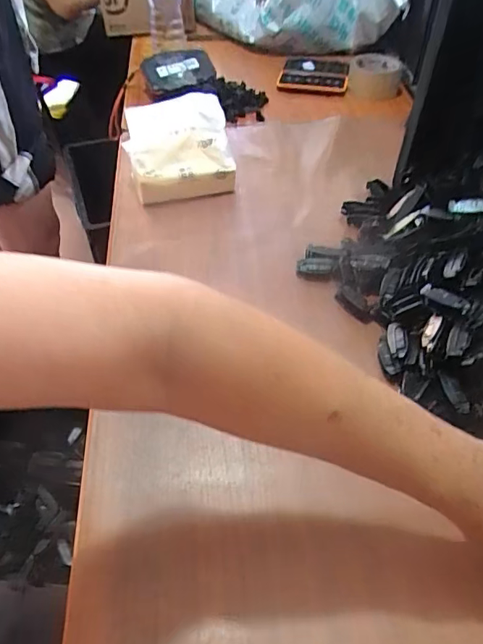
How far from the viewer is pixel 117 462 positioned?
15.79 inches

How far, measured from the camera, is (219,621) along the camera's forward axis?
0.329 meters

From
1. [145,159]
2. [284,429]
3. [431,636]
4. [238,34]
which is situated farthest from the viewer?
[238,34]

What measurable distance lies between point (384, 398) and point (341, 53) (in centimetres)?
105.2

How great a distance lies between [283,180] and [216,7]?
74.7cm

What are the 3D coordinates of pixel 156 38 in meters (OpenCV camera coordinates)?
(-0.176, -0.582, 1.054)

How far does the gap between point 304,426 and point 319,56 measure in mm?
1078

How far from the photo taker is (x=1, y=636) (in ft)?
1.346

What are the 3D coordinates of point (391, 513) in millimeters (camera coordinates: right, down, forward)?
(122, 156, 388)

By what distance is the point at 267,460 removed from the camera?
16.14 inches

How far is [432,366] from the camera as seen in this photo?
0.453m

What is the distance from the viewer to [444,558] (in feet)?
1.173

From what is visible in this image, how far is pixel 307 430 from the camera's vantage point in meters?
0.269

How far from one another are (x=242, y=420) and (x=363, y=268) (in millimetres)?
346

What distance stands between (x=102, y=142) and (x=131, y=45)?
32.9 centimetres

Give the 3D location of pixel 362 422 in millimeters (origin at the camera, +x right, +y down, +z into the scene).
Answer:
(68, 57, 271)

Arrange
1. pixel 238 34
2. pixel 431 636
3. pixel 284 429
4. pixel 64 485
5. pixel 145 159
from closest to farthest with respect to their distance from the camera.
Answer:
pixel 284 429 → pixel 431 636 → pixel 145 159 → pixel 64 485 → pixel 238 34

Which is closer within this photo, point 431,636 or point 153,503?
point 431,636

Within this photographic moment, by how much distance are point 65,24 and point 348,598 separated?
152.1 centimetres

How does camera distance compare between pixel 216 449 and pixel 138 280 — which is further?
pixel 216 449

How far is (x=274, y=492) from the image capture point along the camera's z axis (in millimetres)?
399

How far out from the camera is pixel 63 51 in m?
1.429

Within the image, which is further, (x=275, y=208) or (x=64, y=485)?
(x=64, y=485)
